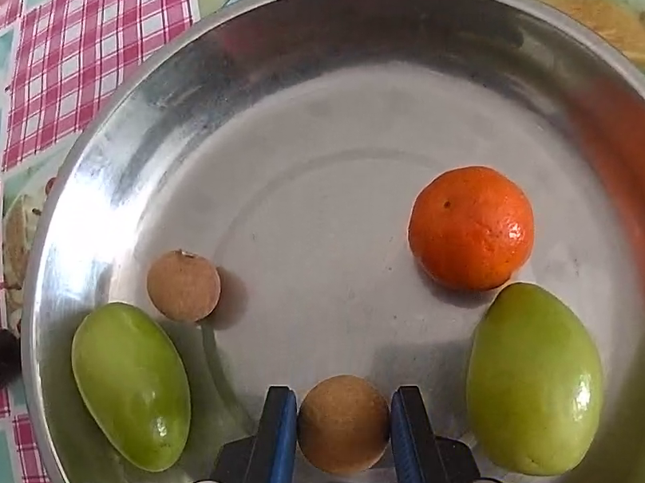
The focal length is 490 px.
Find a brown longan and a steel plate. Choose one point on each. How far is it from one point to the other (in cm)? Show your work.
Brown longan: at (184, 286), depth ≈ 14.9 cm
Steel plate: at (149, 143), depth ≈ 17.1 cm
Difference across the image ≈ 5.8 cm
Depth difference = 17.1 - 14.9 = 2.2 cm
Distance = √(difference across the image² + depth difference²) = √(5.8² + 2.2²) = 6.2 cm
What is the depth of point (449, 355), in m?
0.15
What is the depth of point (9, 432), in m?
0.18
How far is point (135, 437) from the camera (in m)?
0.14
